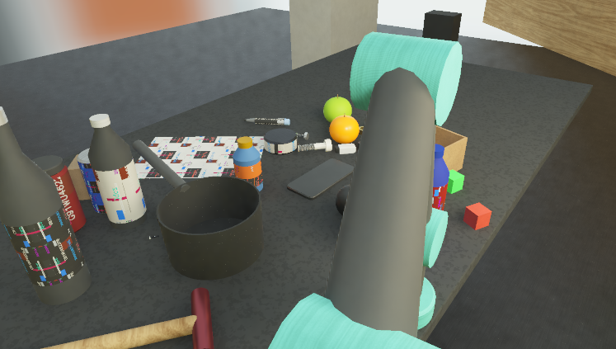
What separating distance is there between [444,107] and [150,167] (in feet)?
2.617

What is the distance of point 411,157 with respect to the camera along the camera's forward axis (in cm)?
30.1

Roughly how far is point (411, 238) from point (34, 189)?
530 mm

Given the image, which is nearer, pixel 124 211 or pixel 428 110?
pixel 428 110

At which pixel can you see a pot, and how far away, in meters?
[206, 216], 0.825 meters

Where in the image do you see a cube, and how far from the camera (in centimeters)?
(454,181), 87.7 centimeters

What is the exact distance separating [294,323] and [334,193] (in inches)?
26.95

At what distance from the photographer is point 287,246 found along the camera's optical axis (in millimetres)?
763

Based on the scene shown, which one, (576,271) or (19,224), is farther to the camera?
(576,271)

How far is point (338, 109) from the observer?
45.26 inches

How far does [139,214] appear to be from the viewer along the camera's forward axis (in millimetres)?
822

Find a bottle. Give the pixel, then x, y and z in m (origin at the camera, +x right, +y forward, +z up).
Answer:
(247,162), at (-0.121, 0.869, 0.023)

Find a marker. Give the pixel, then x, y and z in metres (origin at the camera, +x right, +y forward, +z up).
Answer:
(269, 120), at (-0.107, 1.195, 0.149)

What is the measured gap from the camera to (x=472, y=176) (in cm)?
94.7

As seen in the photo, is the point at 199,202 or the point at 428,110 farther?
the point at 199,202

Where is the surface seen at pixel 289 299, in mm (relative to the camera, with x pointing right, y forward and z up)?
(-27, 658, -190)

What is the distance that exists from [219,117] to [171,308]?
2.332 ft

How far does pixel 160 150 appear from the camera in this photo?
3.572 feet

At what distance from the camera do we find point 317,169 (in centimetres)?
97.3

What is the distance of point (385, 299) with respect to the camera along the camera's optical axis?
0.232m

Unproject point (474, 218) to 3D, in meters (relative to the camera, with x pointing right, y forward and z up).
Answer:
(0.305, 0.780, -0.080)
